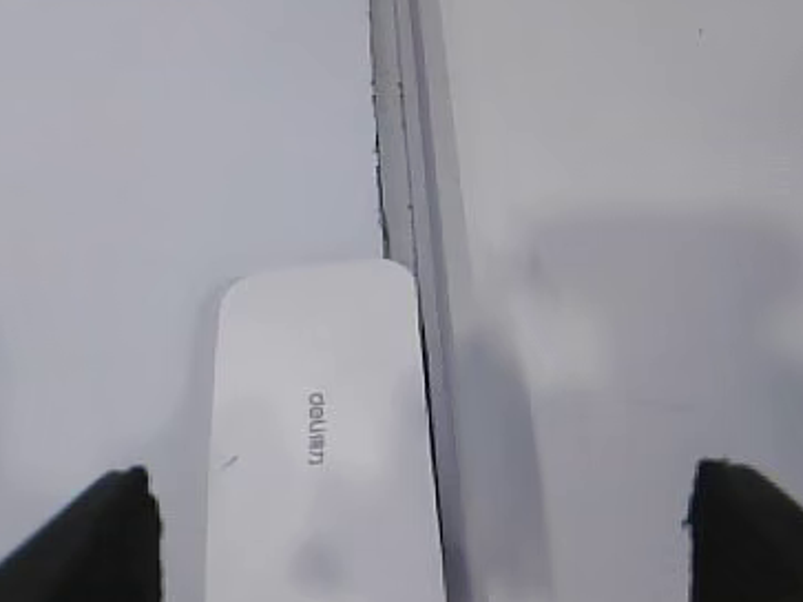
(1) What left-right shift would put the TCP in line with the white eraser?
Solution: Estimate: 24 mm to the left.
(2) How far forward, along the gripper's axis, is the white eraser from the tips of the jaws?
Solution: 148 mm in the pointing direction.
